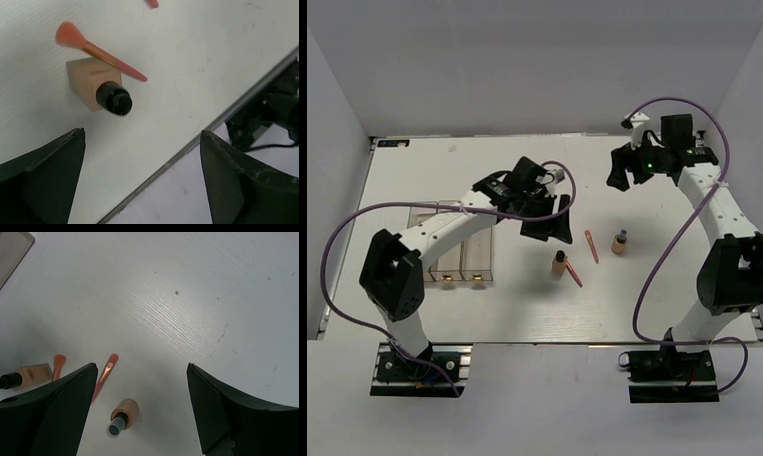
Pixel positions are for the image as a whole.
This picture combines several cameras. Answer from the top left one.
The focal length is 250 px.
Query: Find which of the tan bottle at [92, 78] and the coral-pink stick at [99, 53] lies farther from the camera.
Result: My answer is the coral-pink stick.
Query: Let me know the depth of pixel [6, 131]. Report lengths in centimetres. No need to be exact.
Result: 25 cm or so.
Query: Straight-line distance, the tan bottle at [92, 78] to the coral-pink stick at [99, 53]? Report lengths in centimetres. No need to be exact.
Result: It's about 6 cm.
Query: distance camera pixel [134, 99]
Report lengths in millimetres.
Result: Looks like 315 mm.
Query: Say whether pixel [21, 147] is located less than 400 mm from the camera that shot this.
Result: Yes.
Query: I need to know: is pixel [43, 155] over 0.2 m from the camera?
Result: No.
